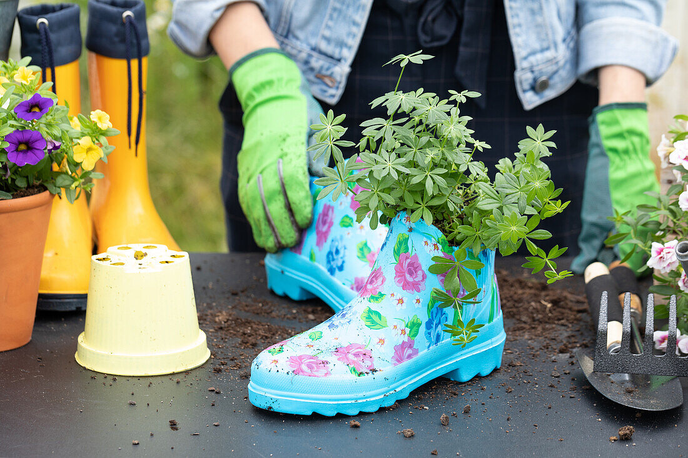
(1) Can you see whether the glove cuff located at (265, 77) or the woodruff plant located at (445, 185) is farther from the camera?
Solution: glove cuff
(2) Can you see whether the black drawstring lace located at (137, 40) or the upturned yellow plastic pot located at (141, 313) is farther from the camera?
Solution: black drawstring lace
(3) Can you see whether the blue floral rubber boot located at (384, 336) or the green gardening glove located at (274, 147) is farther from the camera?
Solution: green gardening glove
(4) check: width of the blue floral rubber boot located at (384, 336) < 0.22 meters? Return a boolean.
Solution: true
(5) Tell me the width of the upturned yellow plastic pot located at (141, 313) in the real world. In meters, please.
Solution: 0.125
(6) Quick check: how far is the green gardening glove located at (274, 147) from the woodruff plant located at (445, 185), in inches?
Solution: 13.5
